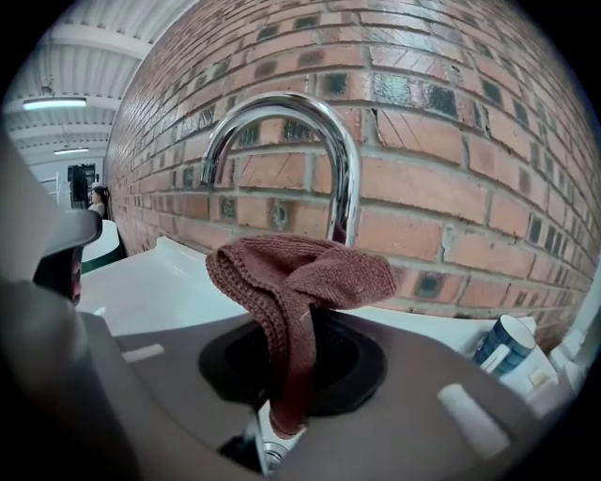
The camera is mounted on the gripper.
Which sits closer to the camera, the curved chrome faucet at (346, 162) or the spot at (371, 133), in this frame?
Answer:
It looks like the curved chrome faucet at (346, 162) is nearer.
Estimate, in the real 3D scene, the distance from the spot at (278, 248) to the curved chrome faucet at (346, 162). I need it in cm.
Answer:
7.5 centimetres
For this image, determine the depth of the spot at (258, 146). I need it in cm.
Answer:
Somewhere near 18.3 centimetres.
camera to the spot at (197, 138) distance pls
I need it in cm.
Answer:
Close to 21.8 centimetres.
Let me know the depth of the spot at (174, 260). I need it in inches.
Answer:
Its depth is about 11.5 inches.
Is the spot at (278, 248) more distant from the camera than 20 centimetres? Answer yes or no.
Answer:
no
